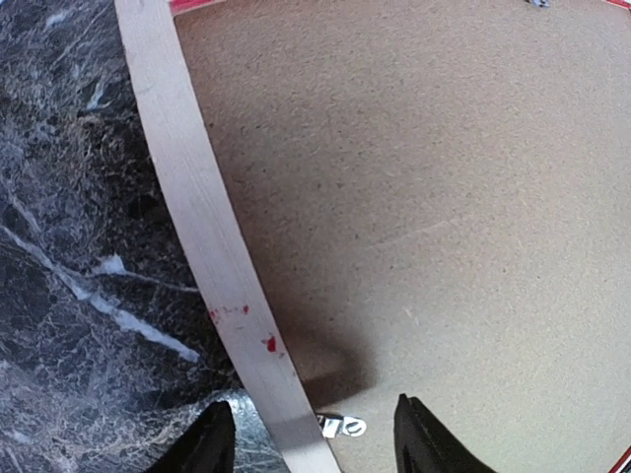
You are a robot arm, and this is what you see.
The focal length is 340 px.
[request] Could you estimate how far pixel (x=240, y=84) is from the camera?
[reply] Estimated at 3.4 inches.
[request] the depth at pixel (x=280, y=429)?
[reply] I'd say 3.4 inches.
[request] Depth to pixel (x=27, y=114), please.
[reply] 3.3 inches.
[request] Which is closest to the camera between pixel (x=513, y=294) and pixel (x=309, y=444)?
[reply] It looks like pixel (x=309, y=444) is nearer.
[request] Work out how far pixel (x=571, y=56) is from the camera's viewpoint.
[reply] Maybe 4.3 inches.
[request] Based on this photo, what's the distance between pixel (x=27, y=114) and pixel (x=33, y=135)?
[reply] Straight line: 0.3 inches.
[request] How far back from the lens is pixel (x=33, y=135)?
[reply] Depth: 3.3 inches.
